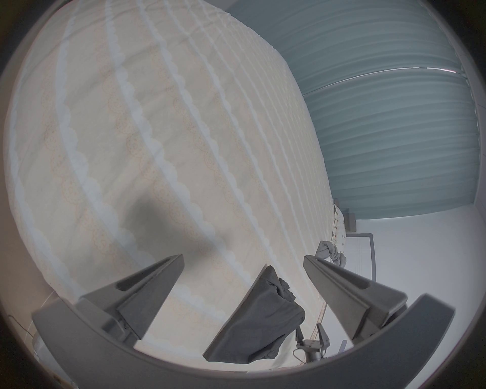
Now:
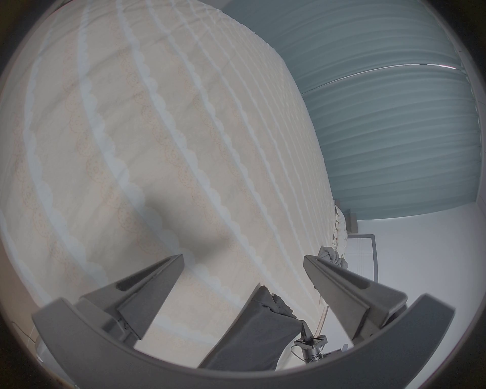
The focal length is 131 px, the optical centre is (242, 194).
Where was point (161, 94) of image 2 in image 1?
[188, 90]
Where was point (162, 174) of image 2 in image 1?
[191, 156]
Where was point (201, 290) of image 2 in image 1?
[219, 262]
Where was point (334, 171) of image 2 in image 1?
[334, 171]
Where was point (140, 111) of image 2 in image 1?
[172, 103]
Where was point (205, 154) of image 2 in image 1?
[225, 144]
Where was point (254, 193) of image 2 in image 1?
[263, 181]
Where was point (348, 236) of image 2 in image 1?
[347, 235]
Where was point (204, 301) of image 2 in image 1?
[221, 274]
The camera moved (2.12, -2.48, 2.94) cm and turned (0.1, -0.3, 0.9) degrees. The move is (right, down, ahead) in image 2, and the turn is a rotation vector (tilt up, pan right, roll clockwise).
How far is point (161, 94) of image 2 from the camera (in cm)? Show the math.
In image 1: (188, 90)
Lens distortion: too large to triangulate
Estimated depth ≈ 12.3 cm
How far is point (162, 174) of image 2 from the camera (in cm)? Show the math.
In image 1: (191, 156)
Lens distortion: too large to triangulate
Estimated depth ≈ 12.5 cm
